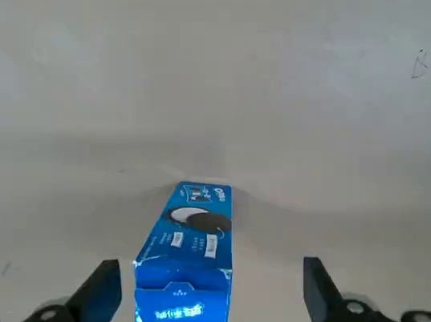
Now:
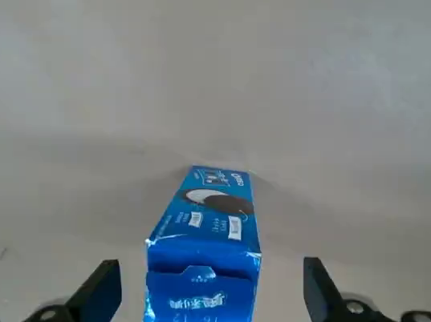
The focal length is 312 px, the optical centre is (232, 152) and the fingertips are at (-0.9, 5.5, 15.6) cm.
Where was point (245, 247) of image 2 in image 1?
[218, 264]
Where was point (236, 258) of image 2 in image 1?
[210, 274]
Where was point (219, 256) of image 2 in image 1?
[196, 273]
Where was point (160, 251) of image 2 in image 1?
[145, 270]
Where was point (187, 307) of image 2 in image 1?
[170, 316]
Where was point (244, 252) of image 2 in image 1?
[217, 269]
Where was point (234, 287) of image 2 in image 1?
[210, 299]
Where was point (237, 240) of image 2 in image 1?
[211, 258]
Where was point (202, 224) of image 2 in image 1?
[183, 244]
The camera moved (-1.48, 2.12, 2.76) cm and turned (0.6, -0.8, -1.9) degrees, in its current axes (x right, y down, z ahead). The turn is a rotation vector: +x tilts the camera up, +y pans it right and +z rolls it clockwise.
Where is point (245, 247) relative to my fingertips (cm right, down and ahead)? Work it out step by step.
In image 1: (218, 264)
Lens distortion: small
Corrected for the turn = (218, 264) rotated by (-0.6, 0.8, 1.9) degrees = (219, 267)
Shift in x = 219 − 245 = -26 px
Pixels from centre = 219 − 232 = -13 px
Depth = (focal length × move right − pixels from centre × move ahead) ÷ shift = (312 × (-1.48) − (-13) × 2.76) ÷ (-26) = (-461.76 − (-35.88)) ÷ (-26) = -425.88 ÷ (-26) = 16.4 cm
Right of the camera = (x − centre x) × depth ÷ focal length = (245 − 232) × 16.4 ÷ 312 = 0.7 cm
Down from the camera = (y − centre y) × depth ÷ focal length = (247 − 152) × 16.4 ÷ 312 = 5.0 cm
From the fingertips = (right, down, depth) − fingertips = (0.7, 5.0, 16.4) − (-0.9, 5.5, 15.6) = (1.6, -0.5, 0.8) cm
Would closing now pinch that exact spot? maybe
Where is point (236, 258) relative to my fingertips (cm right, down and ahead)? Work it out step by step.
In image 1: (210, 274)
Lens distortion: small
Corrected for the turn = (210, 274) rotated by (-0.6, 0.8, 1.9) degrees = (210, 277)
Shift in x = 210 − 236 = -26 px
Pixels from centre = 210 − 232 = -22 px
Depth = (focal length × move right − pixels from centre × move ahead) ÷ shift = (312 × (-1.48) − (-22) × 2.76) ÷ (-26) = (-461.76 − (-60.72)) ÷ (-26) = -401.04 ÷ (-26) = 15.4 cm
Right of the camera = (x − centre x) × depth ÷ focal length = (236 − 232) × 15.4 ÷ 312 = 0.2 cm
Down from the camera = (y − centre y) × depth ÷ focal length = (258 − 152) × 15.4 ÷ 312 = 5.2 cm
From the fingertips = (right, down, depth) − fingertips = (0.2, 5.2, 15.4) − (-0.9, 5.5, 15.6) = (1.1, -0.3, -0.2) cm
Would closing now pinch that exact spot? yes
